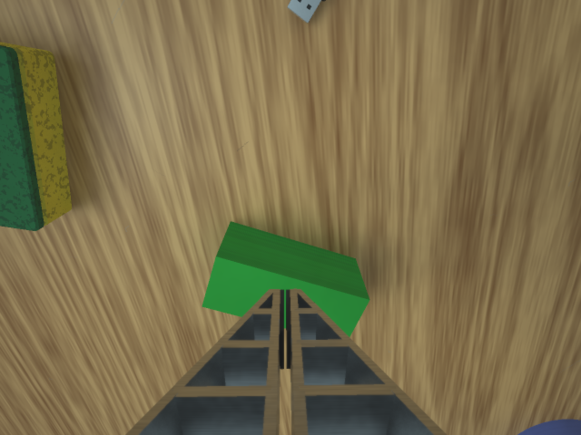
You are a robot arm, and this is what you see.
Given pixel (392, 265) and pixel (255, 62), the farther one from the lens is pixel (392, 265).
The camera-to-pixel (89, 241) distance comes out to 0.21m.
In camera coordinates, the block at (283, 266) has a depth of 0.18m.
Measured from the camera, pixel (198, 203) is 0.20m away.
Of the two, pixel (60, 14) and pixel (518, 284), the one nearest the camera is pixel (60, 14).
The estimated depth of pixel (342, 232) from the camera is 0.21m.
